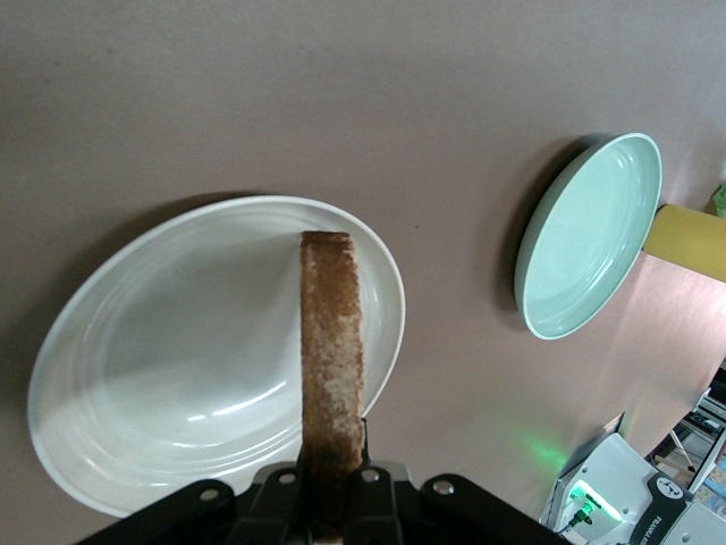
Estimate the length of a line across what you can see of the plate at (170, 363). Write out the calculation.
Real span ≈ 19.0 cm
Opposite edges: (37, 455), (386, 247)
Apparent span = √((386 − 37)² + (455 − 247)²) = 406 px
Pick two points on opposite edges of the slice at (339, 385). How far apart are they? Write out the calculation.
Real span ≈ 1.7 cm
Opposite edges: (301, 385), (363, 386)
Apparent span = √((363 − 301)² + (386 − 385)²) = 62 px
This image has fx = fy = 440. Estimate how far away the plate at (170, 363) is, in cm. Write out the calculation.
Distance = focal length × real span / apparent span = 440 × 19.0 / 406 = 20.6 cm
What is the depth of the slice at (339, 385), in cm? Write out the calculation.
Distance = focal length × real span / apparent span = 440 × 1.7 / 62 = 12.1 cm
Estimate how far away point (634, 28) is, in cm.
34.2
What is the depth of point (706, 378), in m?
1.134
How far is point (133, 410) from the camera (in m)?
0.221
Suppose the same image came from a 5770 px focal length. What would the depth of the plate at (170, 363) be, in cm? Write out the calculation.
Distance = focal length × real span / apparent span = 5770 × 19.0 / 406 = 270.0 cm
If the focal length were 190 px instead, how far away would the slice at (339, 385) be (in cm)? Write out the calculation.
Distance = focal length × real span / apparent span = 190 × 1.7 / 62 = 5.2 cm
